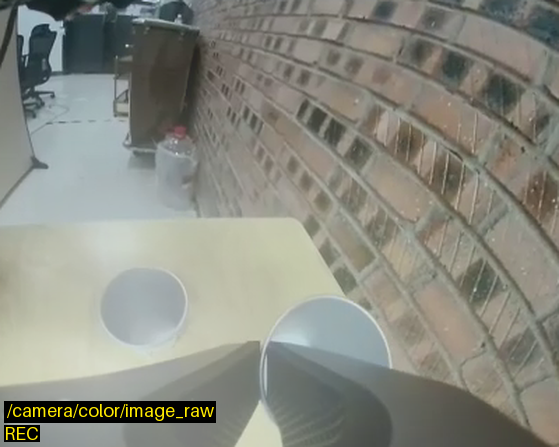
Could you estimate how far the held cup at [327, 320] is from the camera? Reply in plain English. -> The held cup at [327, 320] sits about 0.123 m away.
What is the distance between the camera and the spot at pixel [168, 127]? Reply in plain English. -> About 1.415 m.
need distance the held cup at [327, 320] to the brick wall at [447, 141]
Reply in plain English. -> That's roughly 0.267 m.
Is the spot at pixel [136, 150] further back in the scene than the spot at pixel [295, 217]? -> Yes.
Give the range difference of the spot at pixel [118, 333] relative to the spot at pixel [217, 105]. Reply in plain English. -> That's about -0.850 m.
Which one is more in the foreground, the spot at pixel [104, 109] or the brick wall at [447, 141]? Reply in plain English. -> The brick wall at [447, 141], by the look of it.
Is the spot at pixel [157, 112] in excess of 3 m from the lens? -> No.
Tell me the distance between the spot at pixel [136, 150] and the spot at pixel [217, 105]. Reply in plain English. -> It comes to 0.906 m.
